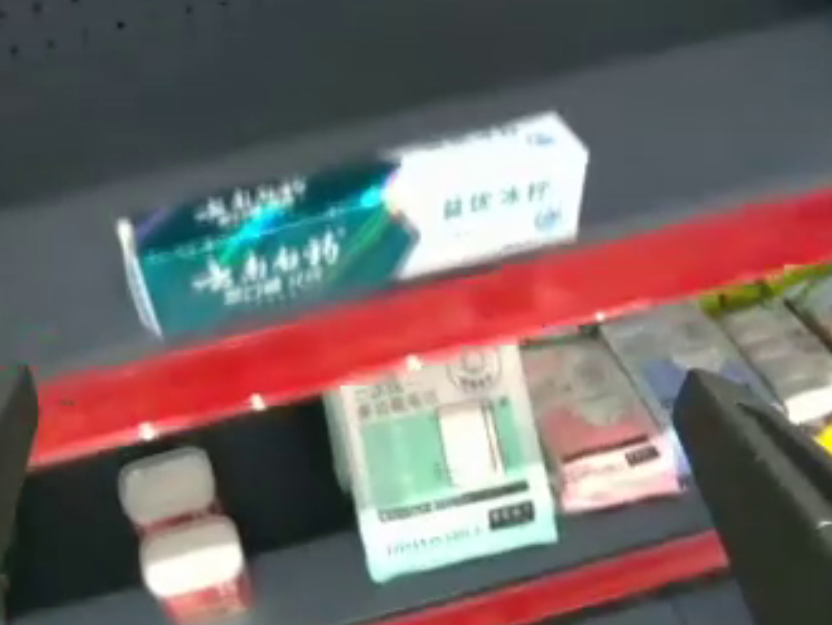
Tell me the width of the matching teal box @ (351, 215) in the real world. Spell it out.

Fifty-nine millimetres.

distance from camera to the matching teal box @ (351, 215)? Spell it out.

Three hundred seventy-two millimetres.

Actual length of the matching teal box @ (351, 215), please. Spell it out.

Two hundred twenty-two millimetres.

